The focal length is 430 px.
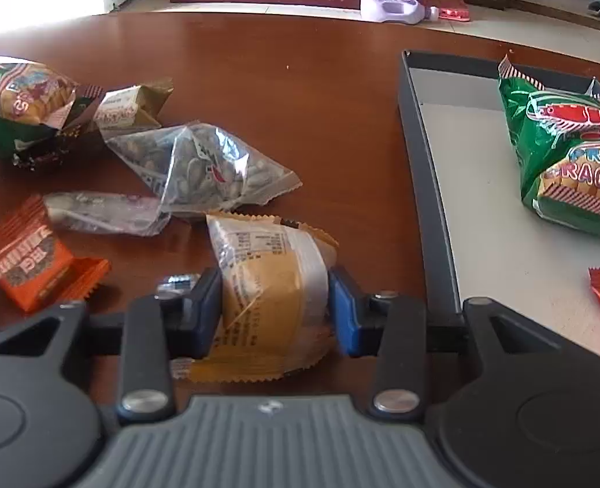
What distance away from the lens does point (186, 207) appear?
201 millimetres

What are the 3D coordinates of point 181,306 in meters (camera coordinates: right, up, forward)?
(-0.027, -0.015, 0.095)

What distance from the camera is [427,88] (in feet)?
0.958

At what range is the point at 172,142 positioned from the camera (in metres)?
0.218

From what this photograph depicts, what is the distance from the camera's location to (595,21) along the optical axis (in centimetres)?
187.3

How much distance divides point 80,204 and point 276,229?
13.9 cm

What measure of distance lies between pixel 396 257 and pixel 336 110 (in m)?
0.134

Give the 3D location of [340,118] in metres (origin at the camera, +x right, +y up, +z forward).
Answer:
(0.029, 0.087, 0.290)

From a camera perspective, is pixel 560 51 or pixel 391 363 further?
pixel 560 51

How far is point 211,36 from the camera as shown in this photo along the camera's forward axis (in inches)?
15.28

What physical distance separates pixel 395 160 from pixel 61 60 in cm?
35.0

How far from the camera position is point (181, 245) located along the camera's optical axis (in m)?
0.214

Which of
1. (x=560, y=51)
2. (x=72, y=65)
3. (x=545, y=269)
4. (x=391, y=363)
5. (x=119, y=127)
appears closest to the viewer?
(x=391, y=363)

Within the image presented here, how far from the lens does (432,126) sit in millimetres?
278

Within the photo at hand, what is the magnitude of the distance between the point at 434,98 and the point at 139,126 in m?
0.212

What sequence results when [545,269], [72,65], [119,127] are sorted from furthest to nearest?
[72,65] > [119,127] > [545,269]

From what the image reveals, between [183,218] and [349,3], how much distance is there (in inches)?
69.18

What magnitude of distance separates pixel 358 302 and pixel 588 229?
0.555 ft

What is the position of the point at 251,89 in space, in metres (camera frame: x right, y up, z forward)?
(-0.037, 0.119, 0.316)

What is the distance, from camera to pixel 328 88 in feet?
1.042

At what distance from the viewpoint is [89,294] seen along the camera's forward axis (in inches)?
7.37

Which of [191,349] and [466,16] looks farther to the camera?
[466,16]

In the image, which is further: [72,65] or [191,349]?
[72,65]
